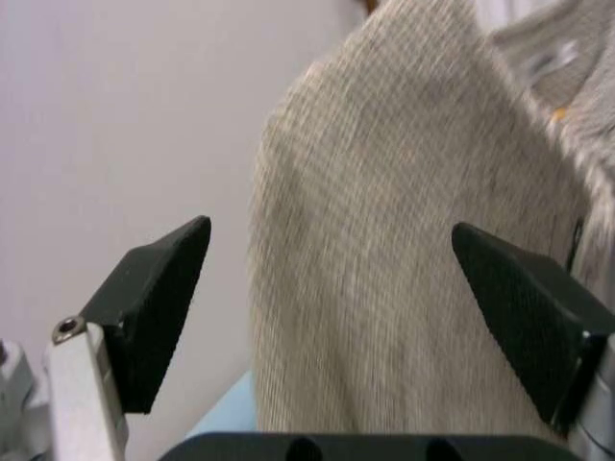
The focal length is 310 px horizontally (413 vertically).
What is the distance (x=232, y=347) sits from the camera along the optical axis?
0.607 meters

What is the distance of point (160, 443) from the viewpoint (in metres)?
0.502

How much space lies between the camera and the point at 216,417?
53.0cm

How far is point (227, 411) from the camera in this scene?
1.752ft

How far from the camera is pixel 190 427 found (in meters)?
0.543
